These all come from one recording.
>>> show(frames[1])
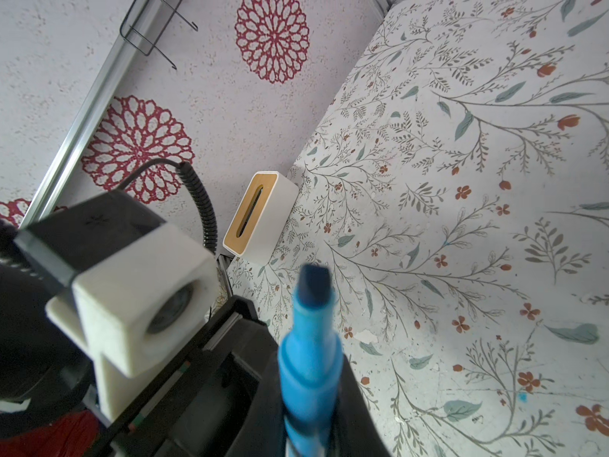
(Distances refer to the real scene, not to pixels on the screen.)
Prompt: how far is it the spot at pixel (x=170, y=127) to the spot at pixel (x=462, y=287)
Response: The distance separating the spot at pixel (x=170, y=127) and the spot at pixel (x=462, y=287) is roughly 0.589 m.

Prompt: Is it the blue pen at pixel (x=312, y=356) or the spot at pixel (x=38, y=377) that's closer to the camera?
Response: Weighing the blue pen at pixel (x=312, y=356) against the spot at pixel (x=38, y=377) for camera distance, the nearer is the blue pen at pixel (x=312, y=356).

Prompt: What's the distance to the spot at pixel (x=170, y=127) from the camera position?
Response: Relative to the camera, the spot at pixel (x=170, y=127) sits at a depth of 0.543 m.

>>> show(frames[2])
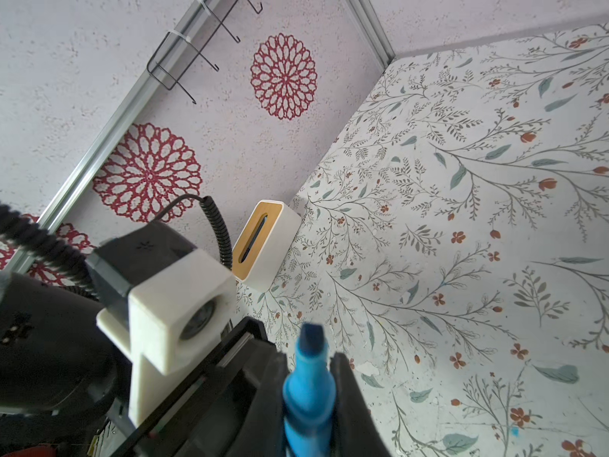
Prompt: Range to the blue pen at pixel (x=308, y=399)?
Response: The blue pen at pixel (x=308, y=399) is at a depth of 0.066 m.

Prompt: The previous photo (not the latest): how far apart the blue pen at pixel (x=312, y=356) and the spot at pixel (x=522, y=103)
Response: The vector from the blue pen at pixel (x=312, y=356) to the spot at pixel (x=522, y=103) has a length of 0.360 m.

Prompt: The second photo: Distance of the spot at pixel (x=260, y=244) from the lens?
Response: The z-distance from the camera to the spot at pixel (x=260, y=244) is 0.532 m.

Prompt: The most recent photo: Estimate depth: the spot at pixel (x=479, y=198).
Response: The z-distance from the camera to the spot at pixel (x=479, y=198) is 0.324 m.

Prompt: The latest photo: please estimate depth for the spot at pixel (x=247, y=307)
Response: The spot at pixel (x=247, y=307) has a depth from the camera of 0.563 m.

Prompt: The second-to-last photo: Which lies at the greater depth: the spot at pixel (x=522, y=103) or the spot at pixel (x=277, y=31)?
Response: Given the spot at pixel (x=522, y=103) and the spot at pixel (x=277, y=31), the farther one from the lens is the spot at pixel (x=277, y=31).

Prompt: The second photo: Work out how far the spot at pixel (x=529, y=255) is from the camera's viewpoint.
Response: The spot at pixel (x=529, y=255) is at a depth of 0.263 m.

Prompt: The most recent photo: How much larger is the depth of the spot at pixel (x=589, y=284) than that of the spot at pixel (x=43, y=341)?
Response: The camera's distance to the spot at pixel (x=589, y=284) is greater than its distance to the spot at pixel (x=43, y=341) by 0.090 m.

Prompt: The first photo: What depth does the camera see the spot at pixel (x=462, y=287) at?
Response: The depth of the spot at pixel (x=462, y=287) is 0.253 m.

